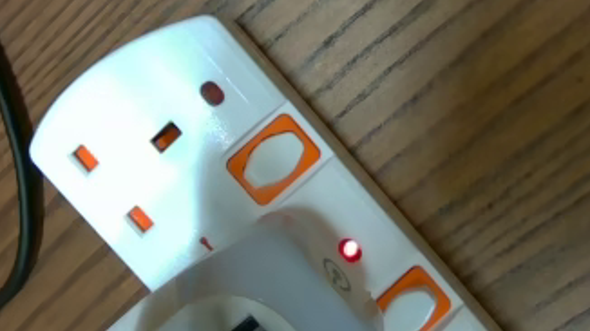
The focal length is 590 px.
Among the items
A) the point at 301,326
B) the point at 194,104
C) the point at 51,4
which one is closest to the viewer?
the point at 301,326

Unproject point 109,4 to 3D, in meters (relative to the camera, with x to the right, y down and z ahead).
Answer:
(-0.056, -0.049, 0.184)

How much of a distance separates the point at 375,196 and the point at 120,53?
78 mm

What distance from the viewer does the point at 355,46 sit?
0.171m

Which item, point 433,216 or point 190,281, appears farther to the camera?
point 433,216

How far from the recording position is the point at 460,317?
0.157m

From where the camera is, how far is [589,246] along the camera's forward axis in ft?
0.547

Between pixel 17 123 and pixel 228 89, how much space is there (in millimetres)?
82

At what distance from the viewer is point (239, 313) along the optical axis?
0.416 feet

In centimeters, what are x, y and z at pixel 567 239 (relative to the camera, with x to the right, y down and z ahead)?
(8.0, 2.2, 16.8)

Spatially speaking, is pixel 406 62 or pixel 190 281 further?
pixel 406 62

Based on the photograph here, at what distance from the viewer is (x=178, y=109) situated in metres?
0.159

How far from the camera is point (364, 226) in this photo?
156 millimetres

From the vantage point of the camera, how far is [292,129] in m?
0.158

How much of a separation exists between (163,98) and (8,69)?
0.223 ft

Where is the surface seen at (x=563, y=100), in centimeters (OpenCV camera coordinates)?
(7.6, -1.8, 16.2)

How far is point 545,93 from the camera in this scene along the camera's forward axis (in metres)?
0.162

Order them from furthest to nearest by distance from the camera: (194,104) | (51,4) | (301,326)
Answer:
1. (51,4)
2. (194,104)
3. (301,326)

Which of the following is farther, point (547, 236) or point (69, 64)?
point (69, 64)

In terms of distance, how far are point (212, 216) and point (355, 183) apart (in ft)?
0.130

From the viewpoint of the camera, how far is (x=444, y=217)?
0.568ft

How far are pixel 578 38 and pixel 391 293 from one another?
0.087m
